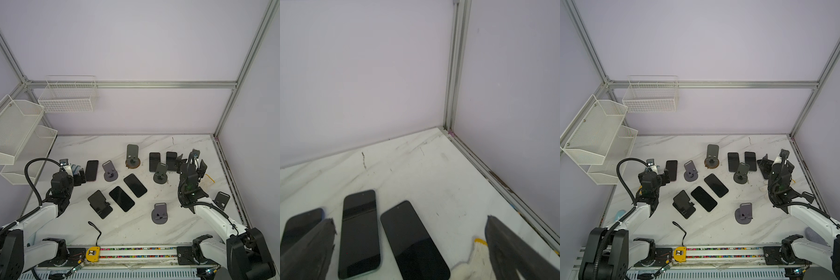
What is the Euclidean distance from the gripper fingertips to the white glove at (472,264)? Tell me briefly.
23.5 centimetres.
